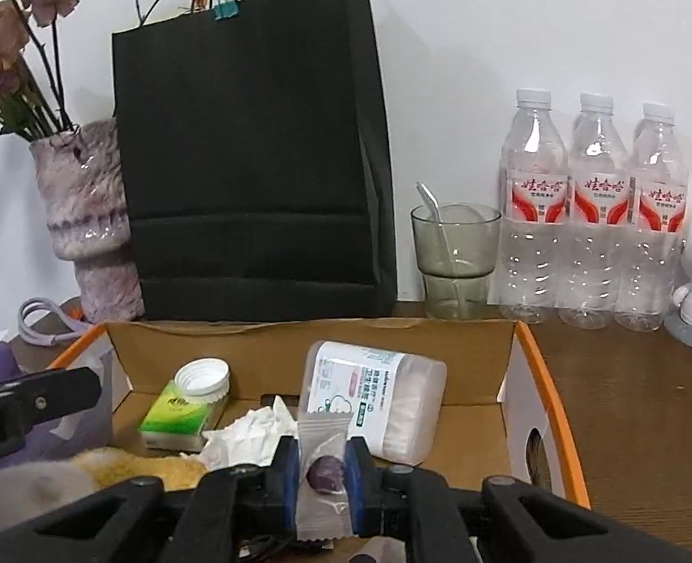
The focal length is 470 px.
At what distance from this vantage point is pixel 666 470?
24.1cm

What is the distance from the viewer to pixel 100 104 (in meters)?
0.520

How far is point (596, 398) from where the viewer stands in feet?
1.057

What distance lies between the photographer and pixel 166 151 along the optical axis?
408 mm

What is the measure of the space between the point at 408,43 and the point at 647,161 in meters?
0.253

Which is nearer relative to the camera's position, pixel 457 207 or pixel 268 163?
pixel 268 163

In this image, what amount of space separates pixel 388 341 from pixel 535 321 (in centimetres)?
20.7

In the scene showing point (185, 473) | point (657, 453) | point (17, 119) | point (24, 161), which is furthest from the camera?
point (24, 161)

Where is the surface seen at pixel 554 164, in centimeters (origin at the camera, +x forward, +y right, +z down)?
(38.3, 18.6, -10.9)

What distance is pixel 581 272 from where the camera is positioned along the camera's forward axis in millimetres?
415

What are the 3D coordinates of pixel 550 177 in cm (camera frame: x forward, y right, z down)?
(38.4, 18.3, -9.7)

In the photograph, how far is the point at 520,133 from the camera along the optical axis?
0.392 meters

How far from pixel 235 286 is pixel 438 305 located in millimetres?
195

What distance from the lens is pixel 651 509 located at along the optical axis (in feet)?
0.706

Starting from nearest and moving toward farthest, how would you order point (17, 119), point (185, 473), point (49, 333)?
point (185, 473) → point (17, 119) → point (49, 333)

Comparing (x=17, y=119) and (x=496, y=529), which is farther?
(x=17, y=119)

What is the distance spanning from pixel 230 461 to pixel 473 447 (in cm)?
15.9

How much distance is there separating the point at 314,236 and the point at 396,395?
17.6cm

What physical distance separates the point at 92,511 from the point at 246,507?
31 millimetres

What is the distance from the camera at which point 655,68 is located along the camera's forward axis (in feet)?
1.162

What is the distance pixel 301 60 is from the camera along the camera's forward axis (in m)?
0.345

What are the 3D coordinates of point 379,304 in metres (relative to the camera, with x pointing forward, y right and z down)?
(0.406, 0.029, 0.020)

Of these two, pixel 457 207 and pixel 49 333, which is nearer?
pixel 457 207
